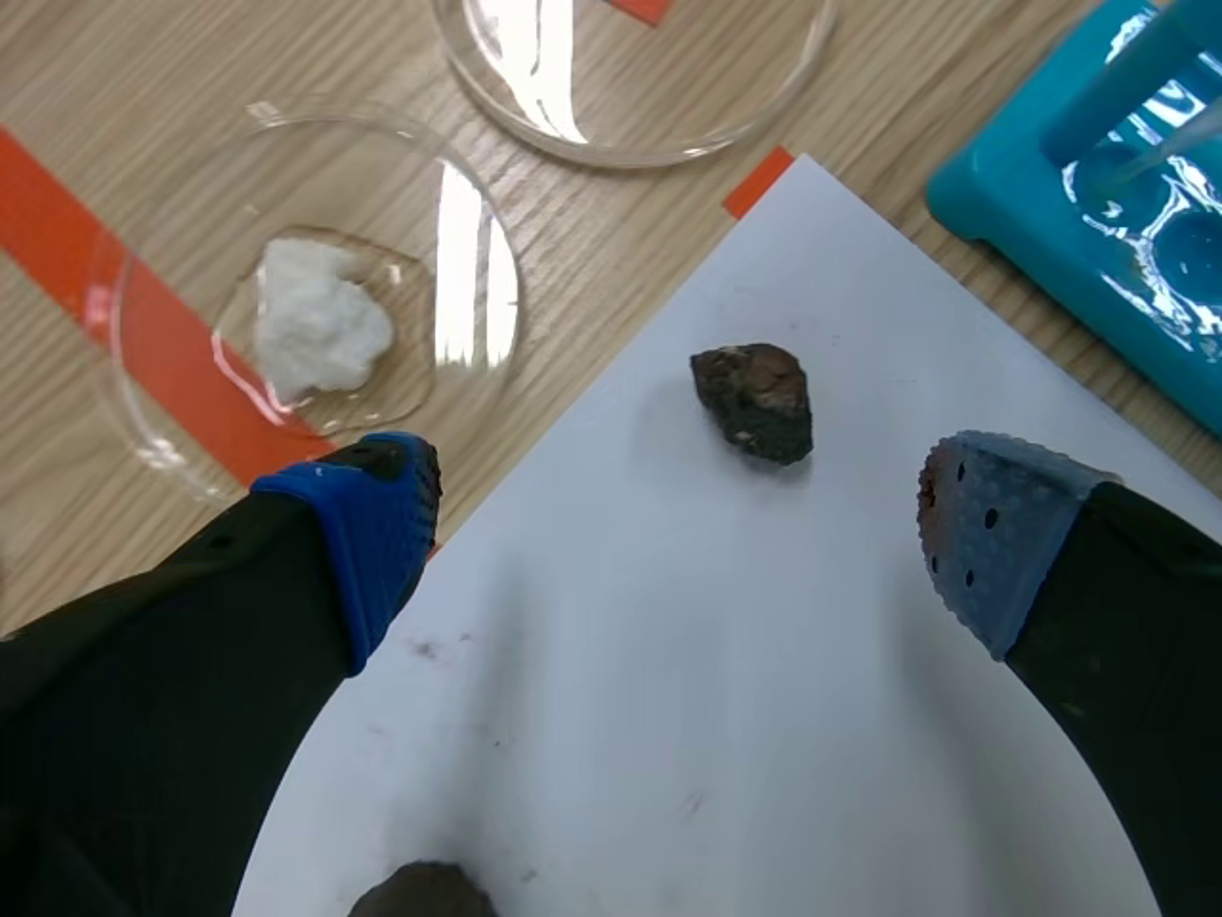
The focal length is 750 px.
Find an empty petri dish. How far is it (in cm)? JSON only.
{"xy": [764, 98], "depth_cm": 16.7}
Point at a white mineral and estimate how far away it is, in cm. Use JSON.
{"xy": [321, 331], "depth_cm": 14.9}
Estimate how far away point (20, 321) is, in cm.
16.6
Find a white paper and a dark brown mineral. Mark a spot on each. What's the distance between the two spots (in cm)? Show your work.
White paper: at (764, 726), depth ≈ 15.3 cm
Dark brown mineral: at (755, 402), depth ≈ 14.0 cm
Offset across the image ≈ 6.5 cm
Depth offset = 15.3 - 14.0 = 1.3 cm
Straight-line distance = √(offset across the image² + depth offset²) = √(6.5² + 1.3²) = 6.6 cm
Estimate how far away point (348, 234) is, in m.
0.17
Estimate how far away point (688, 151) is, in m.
0.17
